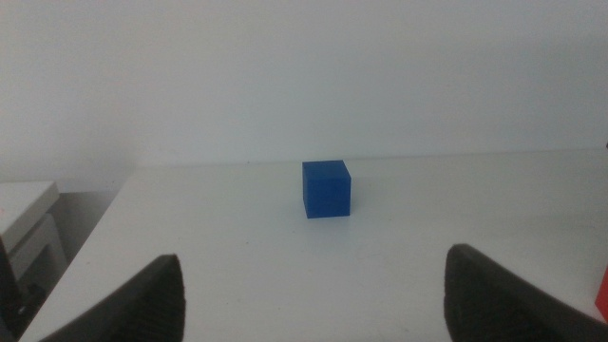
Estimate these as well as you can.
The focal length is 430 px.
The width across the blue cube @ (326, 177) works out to 5.3cm.
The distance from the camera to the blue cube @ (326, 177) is 48.7cm.
